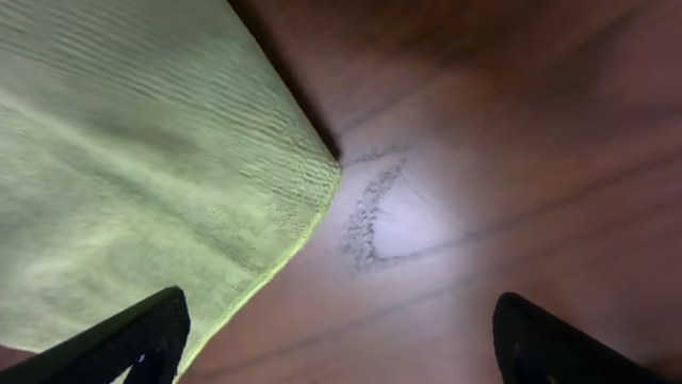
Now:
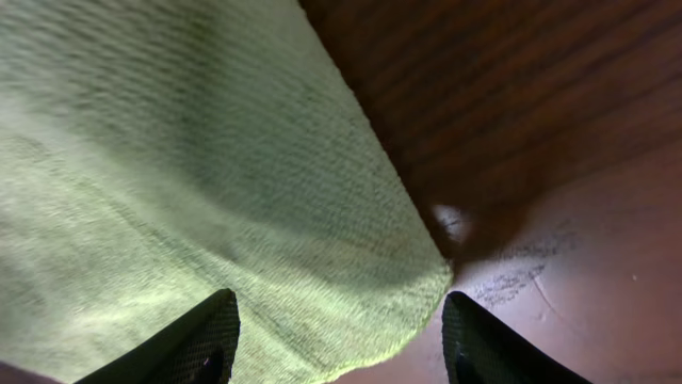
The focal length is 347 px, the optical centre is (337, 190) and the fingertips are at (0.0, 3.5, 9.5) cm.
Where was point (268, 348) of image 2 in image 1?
[211, 266]
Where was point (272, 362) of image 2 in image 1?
[217, 279]
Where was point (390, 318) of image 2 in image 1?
[298, 202]
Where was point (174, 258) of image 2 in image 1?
[119, 193]
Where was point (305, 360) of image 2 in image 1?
[243, 267]
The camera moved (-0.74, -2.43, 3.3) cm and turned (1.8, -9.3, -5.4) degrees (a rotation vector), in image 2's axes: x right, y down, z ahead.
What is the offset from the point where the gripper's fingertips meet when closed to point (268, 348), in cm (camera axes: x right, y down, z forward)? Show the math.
Match in image 1: (211, 266)
Lens distortion: small
Corrected for the turn = (211, 266) rotated by (-1.8, 9.3, 5.4) degrees = (264, 265)
Shift in y = 265 - 348 = -83 px
Pixels from centre = 265 - 190 = 75 px
Depth = (focal length * move down - pixels from centre * move ahead) / shift = (347 * (-2.43) - 75 * 3.3) / (-83) = (-843.21 - 247.5) / (-83) = -1090.71 / (-83) = 13.1 cm
Right of the camera = (x - centre x) * depth / focal length = (268 - 337) * 13.1 / 347 = -2.6 cm
Down from the camera = (y - centre y) * depth / focal length = (348 - 190) * 13.1 / 347 = 6.0 cm
Offset = (right, down, depth) - fingertips = (-2.6, 6.0, 13.1) - (0.0, 3.5, 9.5) = (-2.6, 2.5, 3.6) cm
Between the fingers? no
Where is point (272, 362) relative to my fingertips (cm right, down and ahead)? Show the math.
Match in image 1: (217, 279)
Lens distortion: small
Corrected for the turn = (217, 279) rotated by (-1.8, 9.3, 5.4) degrees = (269, 278)
Shift in y = 278 - 362 = -84 px
Pixels from centre = 278 - 190 = 88 px
Depth = (focal length * move down - pixels from centre * move ahead) / shift = (347 * (-2.43) - 88 * 3.3) / (-84) = (-843.21 - 290.4) / (-84) = -1133.61 / (-84) = 13.5 cm
Right of the camera = (x - centre x) * depth / focal length = (272 - 337) * 13.5 / 347 = -2.5 cm
Down from the camera = (y - centre y) * depth / focal length = (362 - 190) * 13.5 / 347 = 6.7 cm
Offset = (right, down, depth) - fingertips = (-2.5, 6.7, 13.5) - (0.0, 3.5, 9.5) = (-2.5, 3.2, 4.0) cm
Between the fingers? no
